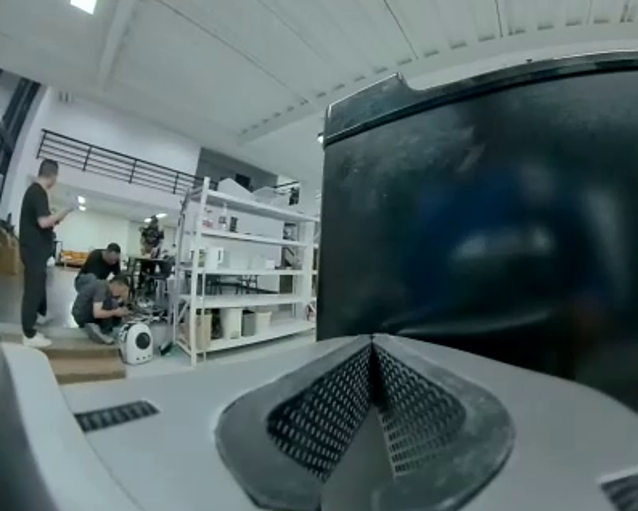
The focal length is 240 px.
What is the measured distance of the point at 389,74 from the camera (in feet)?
5.631

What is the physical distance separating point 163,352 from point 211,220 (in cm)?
157.8

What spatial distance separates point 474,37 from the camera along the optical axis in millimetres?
1139

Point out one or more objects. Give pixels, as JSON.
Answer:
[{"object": "fridge", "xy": [579, 277]}]

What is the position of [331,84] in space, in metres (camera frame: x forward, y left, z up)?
(2.048, -0.062, 1.677)

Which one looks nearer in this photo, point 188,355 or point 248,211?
point 188,355

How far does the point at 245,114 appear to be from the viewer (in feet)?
9.037

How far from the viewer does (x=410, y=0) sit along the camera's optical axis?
100.7cm

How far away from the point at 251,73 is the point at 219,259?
202.8 cm

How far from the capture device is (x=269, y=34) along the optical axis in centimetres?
150.1

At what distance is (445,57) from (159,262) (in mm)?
5223

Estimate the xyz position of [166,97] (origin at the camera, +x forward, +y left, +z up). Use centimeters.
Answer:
(239.2, 191.4, 176.9)

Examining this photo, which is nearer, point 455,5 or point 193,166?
point 455,5

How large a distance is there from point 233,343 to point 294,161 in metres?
2.863

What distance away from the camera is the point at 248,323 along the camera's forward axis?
3139 mm

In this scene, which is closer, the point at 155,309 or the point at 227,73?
the point at 227,73

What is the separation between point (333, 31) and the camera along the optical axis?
55.24 inches

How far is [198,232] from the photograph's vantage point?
2.506 metres
